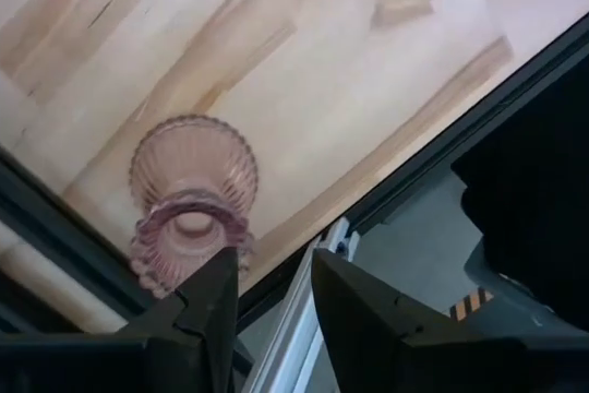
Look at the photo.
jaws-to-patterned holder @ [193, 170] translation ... left by 3.9 centimeters, then up by 0.2 centimeters, then forward by 9.9 centimeters
